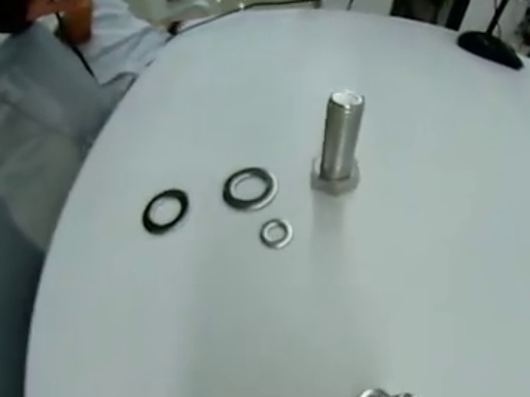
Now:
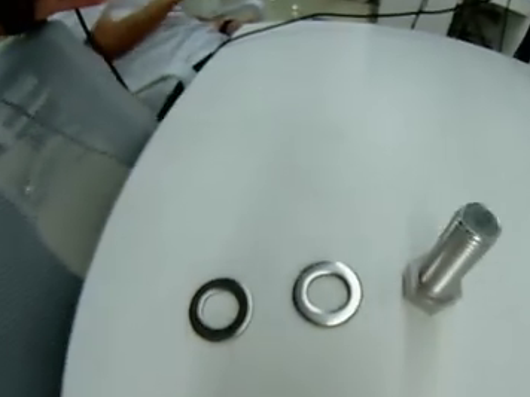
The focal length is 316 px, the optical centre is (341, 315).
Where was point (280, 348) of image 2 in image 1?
[212, 230]
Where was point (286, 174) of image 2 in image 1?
[222, 117]
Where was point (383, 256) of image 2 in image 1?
[296, 160]
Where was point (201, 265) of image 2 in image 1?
[152, 184]
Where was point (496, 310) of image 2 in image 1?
[397, 192]
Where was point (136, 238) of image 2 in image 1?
[102, 177]
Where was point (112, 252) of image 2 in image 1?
[82, 191]
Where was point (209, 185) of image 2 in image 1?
[161, 132]
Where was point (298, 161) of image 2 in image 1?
[231, 108]
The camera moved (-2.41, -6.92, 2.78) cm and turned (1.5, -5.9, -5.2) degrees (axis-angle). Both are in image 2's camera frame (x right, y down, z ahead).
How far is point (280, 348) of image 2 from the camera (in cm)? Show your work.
Match in image 1: (212, 230)
Lens distortion: too large to triangulate
Depth ~ 15.4 cm
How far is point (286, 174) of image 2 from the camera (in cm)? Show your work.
Match in image 1: (222, 117)
Lens distortion: too large to triangulate
Depth ~ 18.8 cm
